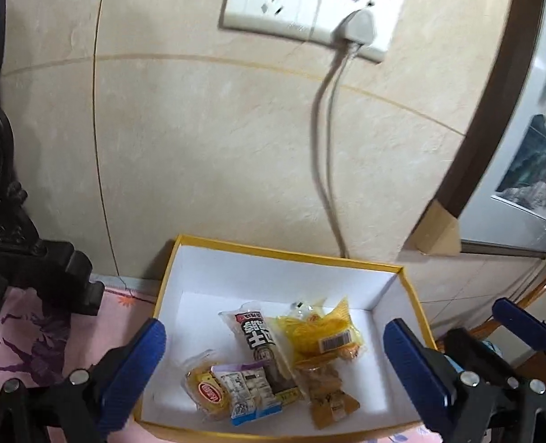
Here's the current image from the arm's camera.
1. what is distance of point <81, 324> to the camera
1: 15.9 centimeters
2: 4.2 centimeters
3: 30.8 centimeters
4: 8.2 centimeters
3
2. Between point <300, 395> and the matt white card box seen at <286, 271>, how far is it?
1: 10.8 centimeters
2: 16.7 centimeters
2
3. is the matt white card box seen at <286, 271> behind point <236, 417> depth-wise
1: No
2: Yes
2
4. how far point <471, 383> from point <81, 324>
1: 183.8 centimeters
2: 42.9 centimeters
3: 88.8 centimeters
2
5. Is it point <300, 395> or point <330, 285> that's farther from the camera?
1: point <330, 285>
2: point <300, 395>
1
